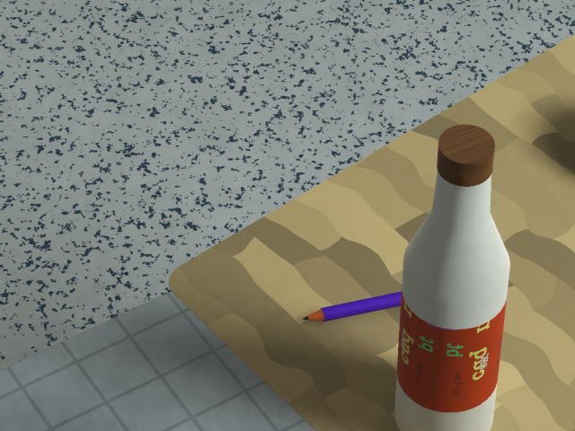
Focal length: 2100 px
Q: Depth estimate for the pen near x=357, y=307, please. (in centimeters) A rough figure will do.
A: 133 centimetres
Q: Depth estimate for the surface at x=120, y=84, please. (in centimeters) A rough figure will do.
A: 264 centimetres
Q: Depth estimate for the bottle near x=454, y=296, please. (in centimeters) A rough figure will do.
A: 116 centimetres
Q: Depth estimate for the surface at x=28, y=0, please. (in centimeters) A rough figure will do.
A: 275 centimetres
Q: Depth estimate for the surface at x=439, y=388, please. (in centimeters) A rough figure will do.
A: 121 centimetres
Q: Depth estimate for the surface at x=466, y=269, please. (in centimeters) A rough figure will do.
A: 115 centimetres
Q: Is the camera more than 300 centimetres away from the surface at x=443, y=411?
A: No
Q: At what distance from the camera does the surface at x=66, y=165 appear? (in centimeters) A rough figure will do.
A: 254 centimetres
